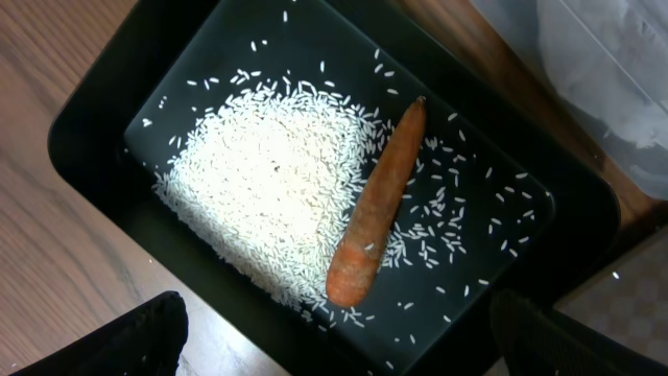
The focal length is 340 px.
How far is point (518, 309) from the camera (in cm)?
8.0
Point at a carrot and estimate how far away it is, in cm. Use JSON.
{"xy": [358, 256], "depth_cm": 19.4}
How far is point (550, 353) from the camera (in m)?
0.067
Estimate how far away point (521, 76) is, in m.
0.207
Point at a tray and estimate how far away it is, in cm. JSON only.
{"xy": [165, 55], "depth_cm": 21.4}
